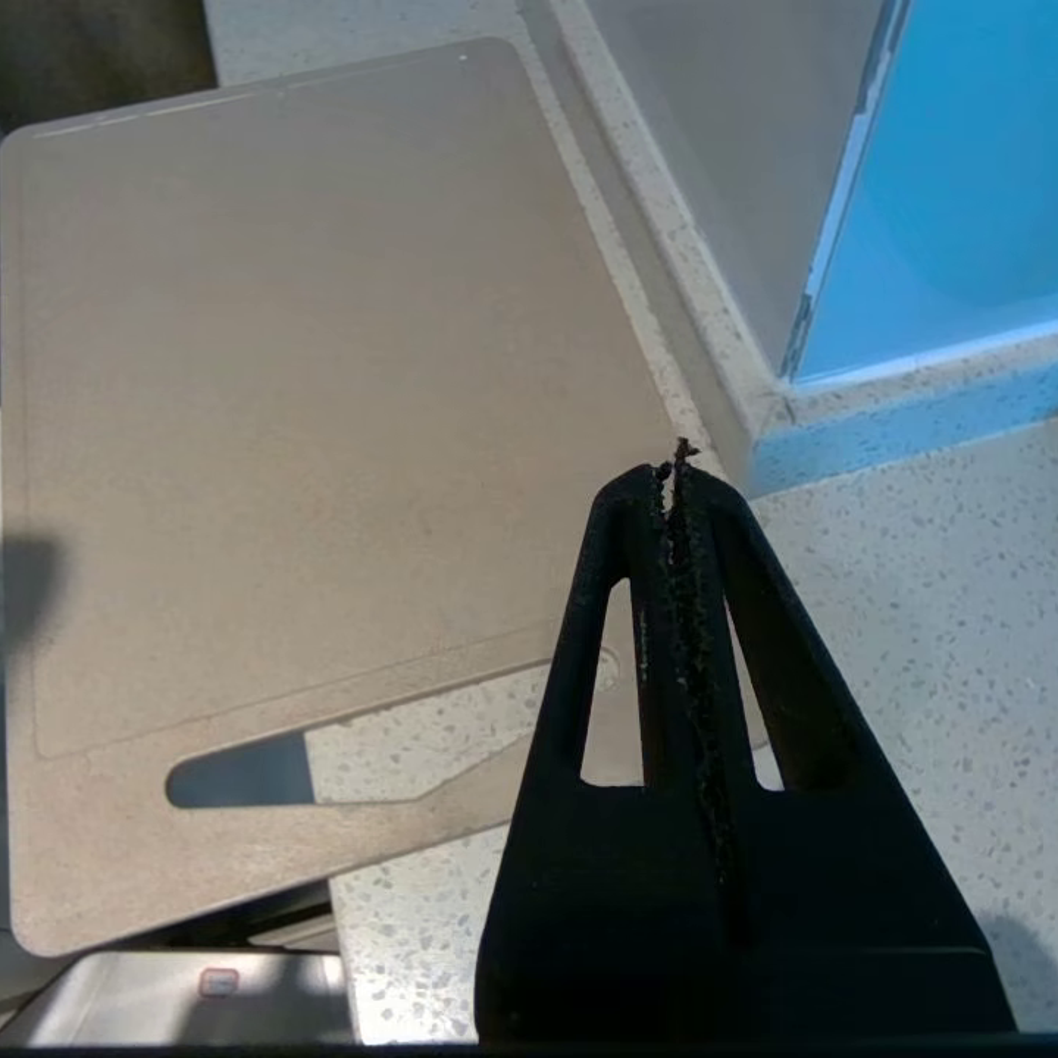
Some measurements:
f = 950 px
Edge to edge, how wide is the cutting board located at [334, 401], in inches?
9.4in.
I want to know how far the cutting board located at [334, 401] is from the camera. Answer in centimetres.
36.9cm.
